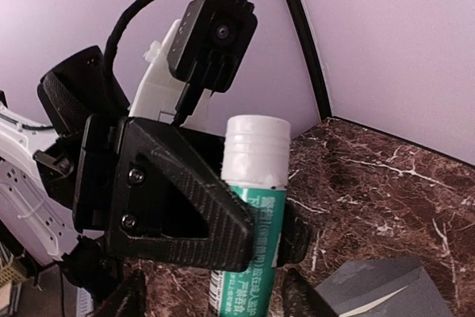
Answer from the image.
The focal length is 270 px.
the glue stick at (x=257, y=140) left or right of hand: right
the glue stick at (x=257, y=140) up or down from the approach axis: up
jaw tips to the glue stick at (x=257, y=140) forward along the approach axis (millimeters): 17
